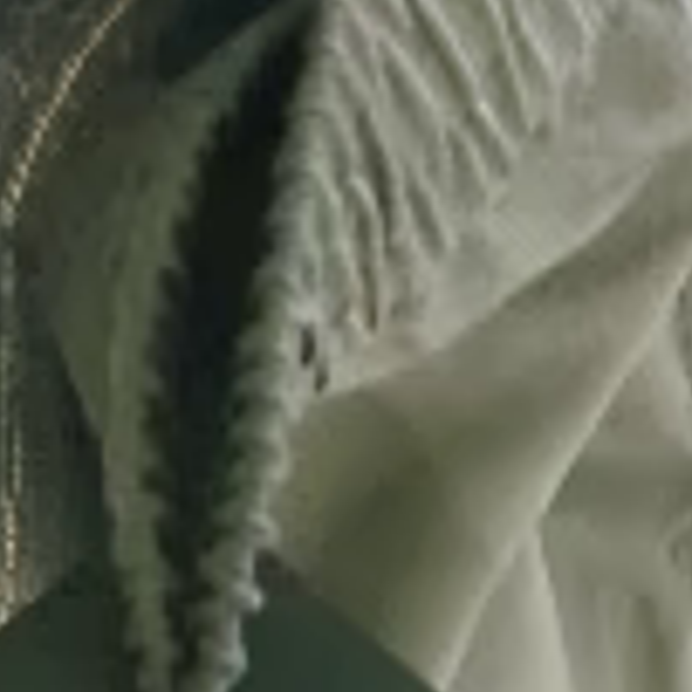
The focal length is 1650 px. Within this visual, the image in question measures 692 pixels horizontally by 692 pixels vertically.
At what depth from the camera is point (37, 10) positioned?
22.2 cm

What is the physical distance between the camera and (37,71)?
0.745 ft

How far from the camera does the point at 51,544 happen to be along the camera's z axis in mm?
240

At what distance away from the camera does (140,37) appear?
23.7cm

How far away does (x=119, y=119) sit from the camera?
0.792 feet

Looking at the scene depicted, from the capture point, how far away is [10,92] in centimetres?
22.5

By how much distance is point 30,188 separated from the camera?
234 mm

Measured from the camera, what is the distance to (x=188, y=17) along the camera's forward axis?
0.793 feet
